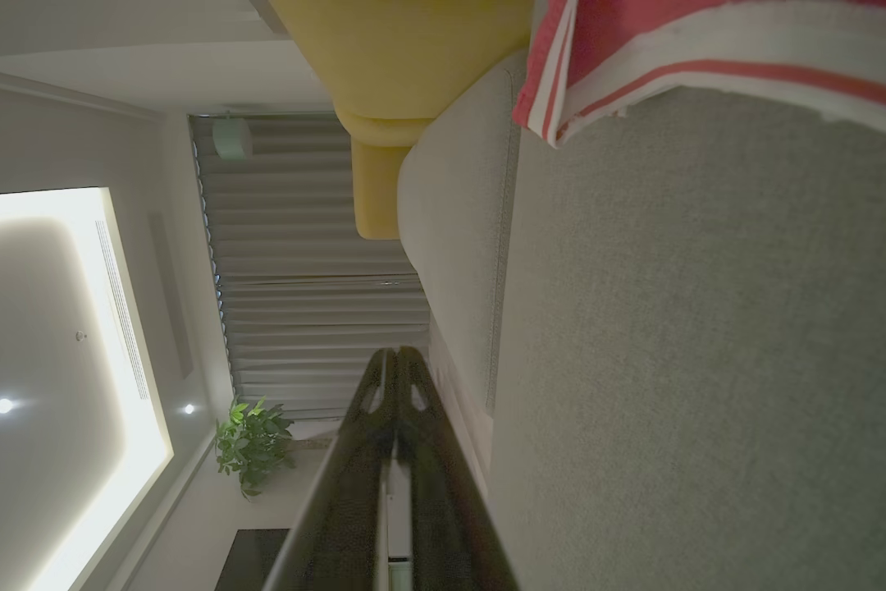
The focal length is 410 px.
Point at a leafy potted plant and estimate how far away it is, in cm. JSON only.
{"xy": [251, 440], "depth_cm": 336.2}
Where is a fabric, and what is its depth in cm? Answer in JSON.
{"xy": [704, 462], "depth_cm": 14.9}
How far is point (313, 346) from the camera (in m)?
4.05
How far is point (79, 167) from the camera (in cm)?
245.4
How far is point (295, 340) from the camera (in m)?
4.02
